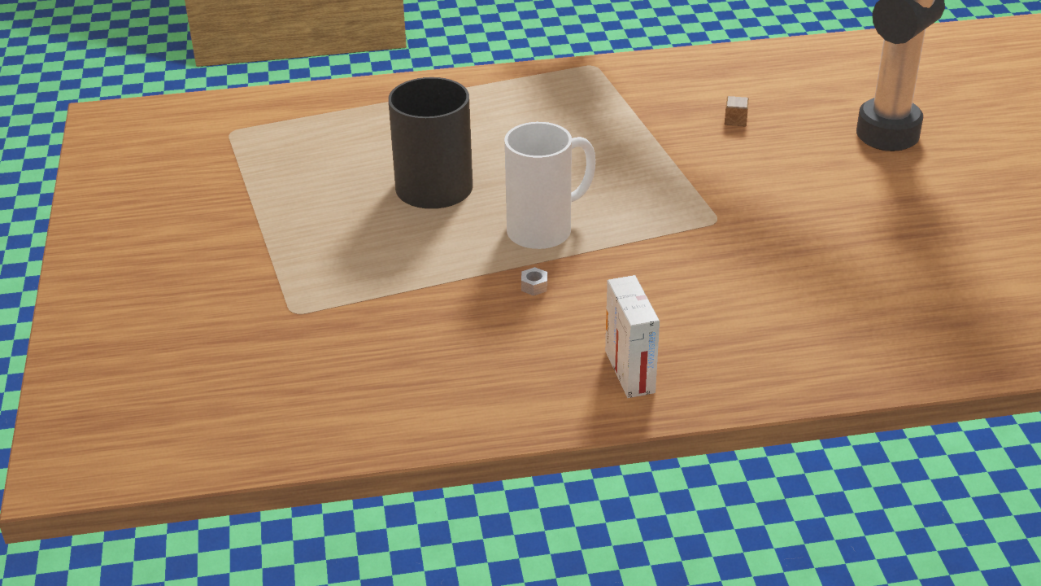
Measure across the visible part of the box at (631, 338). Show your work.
Actual size ≈ 11.1 cm
Endpoints: (630, 397), (634, 275)
Apparent size = √((634 - 630)² + (397 - 275)²) = 122 px
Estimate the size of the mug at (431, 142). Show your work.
Actual size ≈ 14.2 cm
Endpoints: (427, 77), (436, 208)
Apparent size = √((436 - 427)² + (208 - 77)²) = 131 px
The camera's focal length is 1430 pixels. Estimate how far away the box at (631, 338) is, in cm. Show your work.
Depth = focal length · actual size / apparent size = 1430 · 11.1 / 122 = 130.1 cm
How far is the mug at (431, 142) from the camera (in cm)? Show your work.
Depth = focal length · actual size / apparent size = 1430 · 14.2 / 131 = 155.0 cm
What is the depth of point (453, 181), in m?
1.53
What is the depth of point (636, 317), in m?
1.26
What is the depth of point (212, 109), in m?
1.72
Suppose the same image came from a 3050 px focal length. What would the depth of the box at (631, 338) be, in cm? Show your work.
Depth = focal length · actual size / apparent size = 3050 · 11.1 / 122 = 277.5 cm
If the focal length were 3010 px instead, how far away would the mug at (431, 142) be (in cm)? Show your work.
Depth = focal length · actual size / apparent size = 3010 · 14.2 / 131 = 326.3 cm
